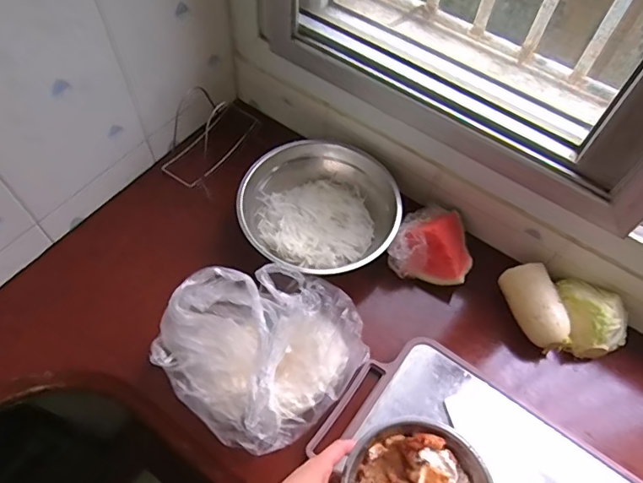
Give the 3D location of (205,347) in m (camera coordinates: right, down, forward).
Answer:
(-0.141, 0.129, 0.591)

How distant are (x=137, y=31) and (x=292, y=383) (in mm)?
497

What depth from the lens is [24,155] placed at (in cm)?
60.1

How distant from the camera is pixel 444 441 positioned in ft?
1.76

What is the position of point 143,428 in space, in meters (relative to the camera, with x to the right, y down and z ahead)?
(-0.454, 0.475, 1.235)

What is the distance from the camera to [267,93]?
85.9 cm

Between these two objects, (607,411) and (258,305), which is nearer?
(258,305)

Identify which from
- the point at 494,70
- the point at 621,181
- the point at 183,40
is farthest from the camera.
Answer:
the point at 494,70

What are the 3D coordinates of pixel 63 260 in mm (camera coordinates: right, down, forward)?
(-365, 27, 688)

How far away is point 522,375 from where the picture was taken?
64.4cm

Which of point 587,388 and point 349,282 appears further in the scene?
point 349,282

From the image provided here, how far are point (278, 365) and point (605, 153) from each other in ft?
1.48

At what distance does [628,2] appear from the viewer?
68.7 centimetres

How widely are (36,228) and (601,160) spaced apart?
0.72 m

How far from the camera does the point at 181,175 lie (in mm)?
744

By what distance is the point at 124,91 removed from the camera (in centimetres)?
67.6

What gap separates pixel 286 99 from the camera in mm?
849

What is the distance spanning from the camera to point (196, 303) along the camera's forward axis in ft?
1.90

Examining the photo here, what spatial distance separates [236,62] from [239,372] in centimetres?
52.0

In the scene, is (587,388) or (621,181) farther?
(587,388)

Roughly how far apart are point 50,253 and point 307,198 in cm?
38.5

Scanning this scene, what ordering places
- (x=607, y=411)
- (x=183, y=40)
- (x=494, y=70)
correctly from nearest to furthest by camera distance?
(x=607, y=411) → (x=183, y=40) → (x=494, y=70)
